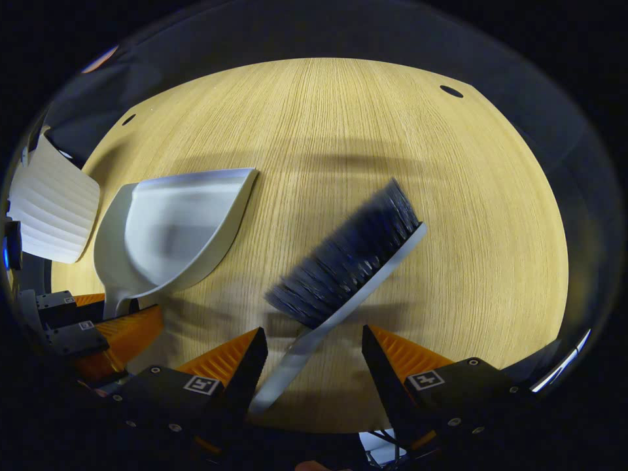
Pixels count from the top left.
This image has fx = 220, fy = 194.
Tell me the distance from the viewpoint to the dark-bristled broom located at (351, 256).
14.8 centimetres
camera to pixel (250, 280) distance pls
15.4 centimetres
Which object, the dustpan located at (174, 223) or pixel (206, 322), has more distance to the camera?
the dustpan located at (174, 223)
